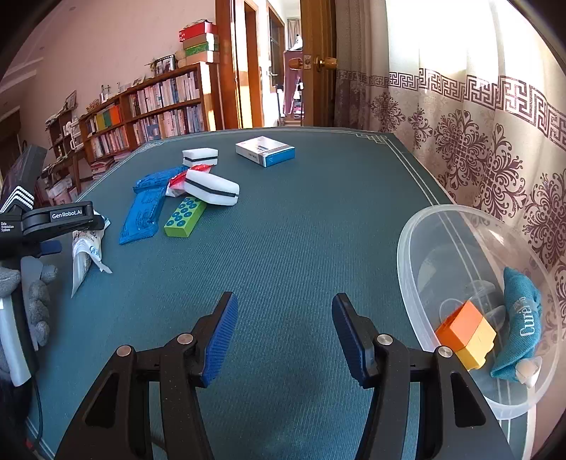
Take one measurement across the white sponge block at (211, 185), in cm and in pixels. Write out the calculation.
True size: about 3.1 cm
Edges: (206, 202), (215, 175)
Size in pixels = sqrt((215 - 206)^2 + (202 - 175)^2) = 28 px
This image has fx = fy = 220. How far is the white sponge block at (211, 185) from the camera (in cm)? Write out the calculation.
Depth = focal length * true size / size in pixels = 220 * 3.1 / 28 = 24.4 cm
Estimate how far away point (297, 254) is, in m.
0.196
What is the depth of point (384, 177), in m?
0.305
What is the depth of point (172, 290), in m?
0.170
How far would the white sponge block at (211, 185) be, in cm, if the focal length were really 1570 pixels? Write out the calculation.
Depth = focal length * true size / size in pixels = 1570 * 3.1 / 28 = 173.8 cm
